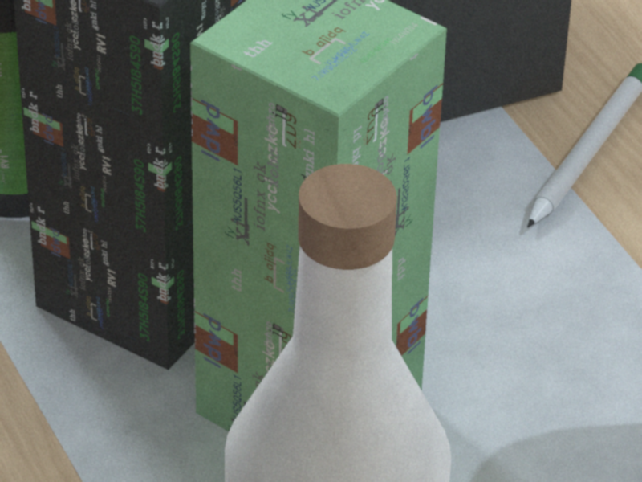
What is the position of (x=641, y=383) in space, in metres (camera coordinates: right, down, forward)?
(0.143, 0.064, 1.164)

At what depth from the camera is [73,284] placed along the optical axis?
3.821ft

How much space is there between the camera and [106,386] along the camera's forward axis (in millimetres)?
1155

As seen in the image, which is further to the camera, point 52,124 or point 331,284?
point 52,124

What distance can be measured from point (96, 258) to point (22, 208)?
101mm

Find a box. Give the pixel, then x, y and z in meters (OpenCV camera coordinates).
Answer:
[282,128], at (-0.015, -0.043, 0.999)

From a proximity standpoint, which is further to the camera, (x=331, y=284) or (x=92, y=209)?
(x=92, y=209)

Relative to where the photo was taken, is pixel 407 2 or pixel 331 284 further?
pixel 407 2

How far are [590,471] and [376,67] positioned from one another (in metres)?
0.230

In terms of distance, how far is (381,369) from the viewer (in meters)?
0.833

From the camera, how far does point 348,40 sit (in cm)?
100.7

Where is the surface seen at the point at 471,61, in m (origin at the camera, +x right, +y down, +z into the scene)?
(0.074, -0.088, 1.276)

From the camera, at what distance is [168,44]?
1.044m

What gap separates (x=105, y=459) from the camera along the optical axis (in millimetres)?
1122

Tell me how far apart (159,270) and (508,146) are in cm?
23.5

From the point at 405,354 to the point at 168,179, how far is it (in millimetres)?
128

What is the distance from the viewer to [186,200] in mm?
1113

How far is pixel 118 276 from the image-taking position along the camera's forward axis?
1143 mm
